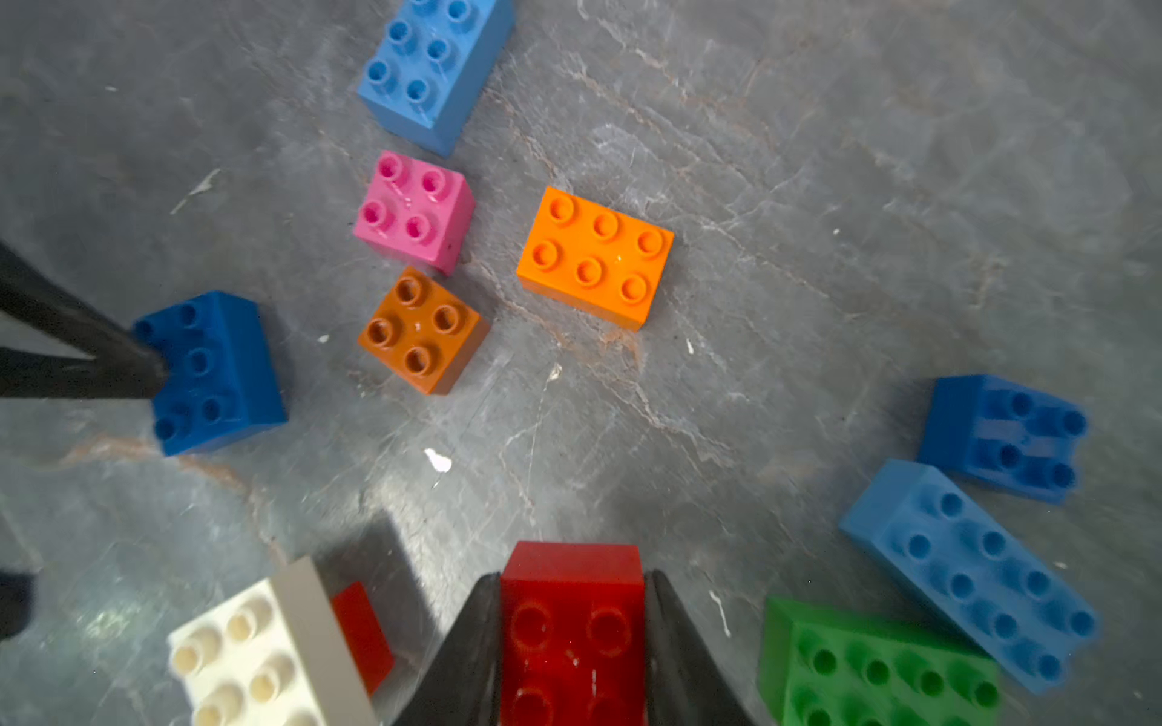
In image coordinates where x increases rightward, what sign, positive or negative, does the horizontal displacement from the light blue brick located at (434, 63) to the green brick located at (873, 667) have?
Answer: positive
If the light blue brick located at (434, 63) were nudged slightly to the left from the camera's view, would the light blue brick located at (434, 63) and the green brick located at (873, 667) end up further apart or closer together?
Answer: further apart
